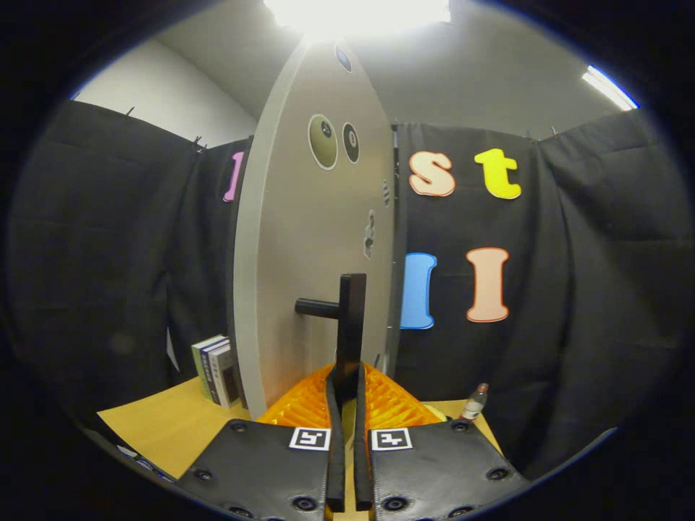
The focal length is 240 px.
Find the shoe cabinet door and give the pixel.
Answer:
(310,253)

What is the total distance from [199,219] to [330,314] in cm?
98.0

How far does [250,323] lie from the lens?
9.6 centimetres

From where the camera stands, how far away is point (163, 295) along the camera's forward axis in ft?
2.50

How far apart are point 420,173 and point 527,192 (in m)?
0.38

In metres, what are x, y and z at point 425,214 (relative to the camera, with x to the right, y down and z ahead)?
(0.234, -0.162, 0.681)

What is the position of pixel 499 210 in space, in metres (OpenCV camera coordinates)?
(0.476, -0.185, 0.621)

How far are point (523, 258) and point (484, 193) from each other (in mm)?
266

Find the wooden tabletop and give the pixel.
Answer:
(166,427)

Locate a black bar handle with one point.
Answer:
(351, 318)

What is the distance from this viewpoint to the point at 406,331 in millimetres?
681

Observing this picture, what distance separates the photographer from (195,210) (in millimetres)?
842

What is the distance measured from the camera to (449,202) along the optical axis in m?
0.66

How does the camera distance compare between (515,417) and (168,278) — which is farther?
(168,278)

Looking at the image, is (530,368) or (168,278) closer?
(530,368)

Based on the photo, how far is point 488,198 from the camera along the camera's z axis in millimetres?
631

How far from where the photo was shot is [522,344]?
574 mm

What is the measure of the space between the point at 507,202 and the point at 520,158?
0.730ft

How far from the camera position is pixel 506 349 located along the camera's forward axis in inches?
23.29

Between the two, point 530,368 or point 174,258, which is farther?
point 174,258

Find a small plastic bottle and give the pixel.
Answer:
(476, 401)
